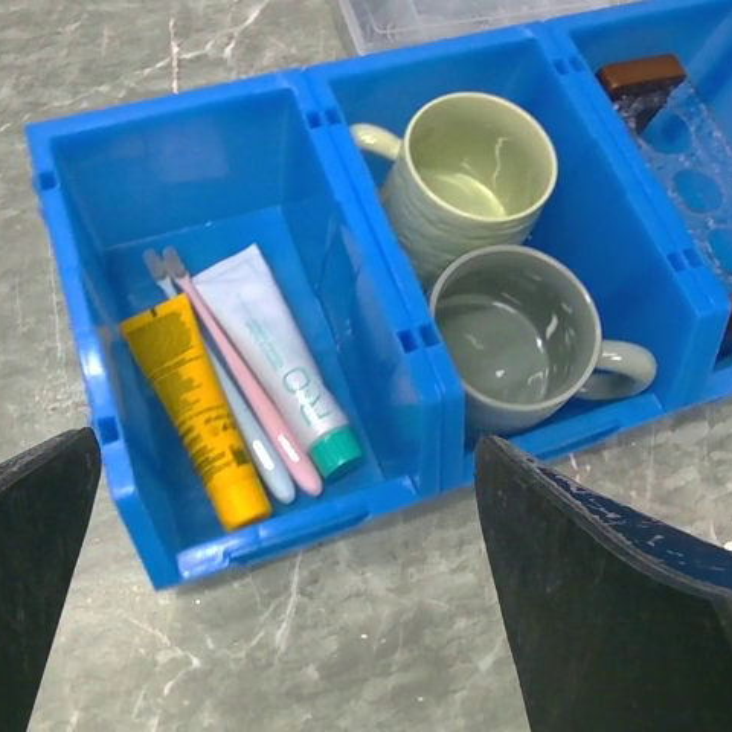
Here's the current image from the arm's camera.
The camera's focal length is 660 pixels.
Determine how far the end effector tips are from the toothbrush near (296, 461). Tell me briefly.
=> About 22.3cm straight-line.
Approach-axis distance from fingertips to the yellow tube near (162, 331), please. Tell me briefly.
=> Still 18.5cm.
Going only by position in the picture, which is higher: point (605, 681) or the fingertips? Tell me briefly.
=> In the picture, the fingertips appear higher than point (605, 681).
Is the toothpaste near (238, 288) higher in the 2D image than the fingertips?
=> Yes.
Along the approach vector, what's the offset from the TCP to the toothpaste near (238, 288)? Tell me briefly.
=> Estimated 21.5cm.
